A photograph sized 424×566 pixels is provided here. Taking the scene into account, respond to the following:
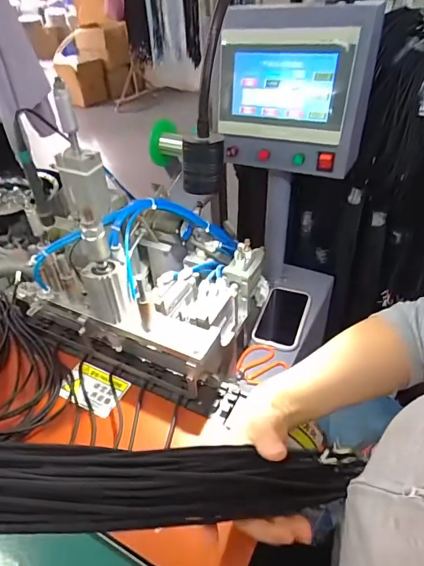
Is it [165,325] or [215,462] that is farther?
[165,325]

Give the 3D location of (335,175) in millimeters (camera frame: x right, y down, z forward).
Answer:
(191, -166, 638)

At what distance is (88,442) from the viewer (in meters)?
0.45

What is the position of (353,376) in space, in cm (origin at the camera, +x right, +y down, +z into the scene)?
(14.5, 9.6, 41.9)

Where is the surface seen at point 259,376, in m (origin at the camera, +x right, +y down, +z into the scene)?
(0.078, 0.155, 0.664)

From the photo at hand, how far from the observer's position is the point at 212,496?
295mm

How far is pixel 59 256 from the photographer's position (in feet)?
1.55

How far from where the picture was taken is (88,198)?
1.761ft

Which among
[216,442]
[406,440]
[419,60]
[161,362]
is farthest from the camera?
[419,60]

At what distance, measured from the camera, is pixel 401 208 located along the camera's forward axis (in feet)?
2.50

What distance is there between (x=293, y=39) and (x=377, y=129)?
228mm

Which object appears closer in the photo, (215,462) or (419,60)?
(215,462)

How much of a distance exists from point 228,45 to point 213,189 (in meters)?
0.34

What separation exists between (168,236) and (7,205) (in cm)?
53.8

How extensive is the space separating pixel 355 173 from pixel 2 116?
5.885ft

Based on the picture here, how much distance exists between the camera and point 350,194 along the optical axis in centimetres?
75.8

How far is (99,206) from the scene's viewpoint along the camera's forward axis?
54.9 centimetres

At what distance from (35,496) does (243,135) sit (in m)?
0.58

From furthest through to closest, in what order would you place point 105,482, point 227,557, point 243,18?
point 243,18 → point 227,557 → point 105,482

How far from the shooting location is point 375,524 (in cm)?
25.8

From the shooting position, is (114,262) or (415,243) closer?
(114,262)

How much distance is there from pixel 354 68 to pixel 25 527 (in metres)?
0.64

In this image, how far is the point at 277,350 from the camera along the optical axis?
0.70m
